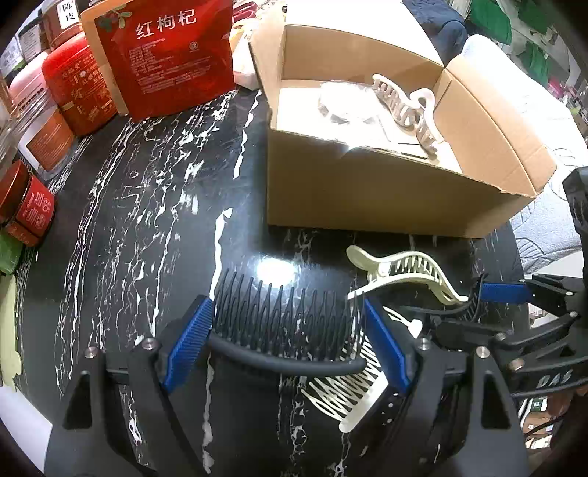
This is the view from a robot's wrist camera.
[request] Does the photo show an open cardboard box? Answer yes or no.
[reply] Yes
[request] Locate a white comb and estimate the distance from the camera (m). If something is missing from the image, reply "missing".
[reply] (353, 396), 0.119 m
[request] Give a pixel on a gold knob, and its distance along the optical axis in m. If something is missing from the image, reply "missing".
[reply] missing
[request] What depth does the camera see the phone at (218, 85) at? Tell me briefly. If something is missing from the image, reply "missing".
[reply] missing
